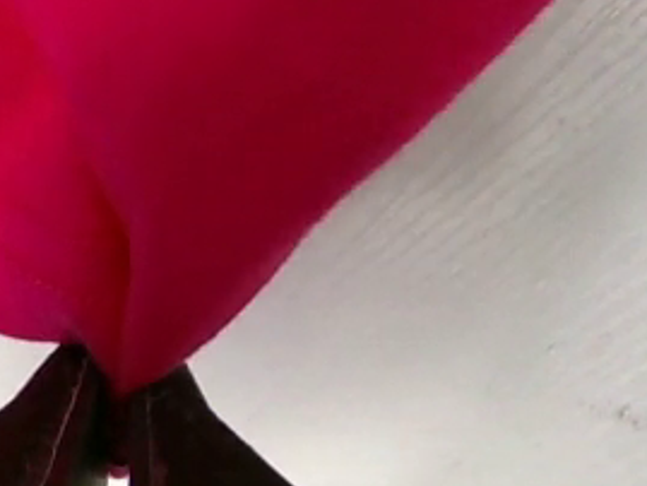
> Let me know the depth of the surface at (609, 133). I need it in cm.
It's 15.3 centimeters away.
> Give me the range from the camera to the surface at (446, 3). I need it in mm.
It's roughly 136 millimeters from the lens.
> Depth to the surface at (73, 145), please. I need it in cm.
I'd say 13.6 centimeters.
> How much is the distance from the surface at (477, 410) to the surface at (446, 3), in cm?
Just about 8.3 centimeters.
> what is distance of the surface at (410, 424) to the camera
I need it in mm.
It's about 191 millimeters away.
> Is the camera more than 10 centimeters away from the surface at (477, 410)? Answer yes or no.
yes
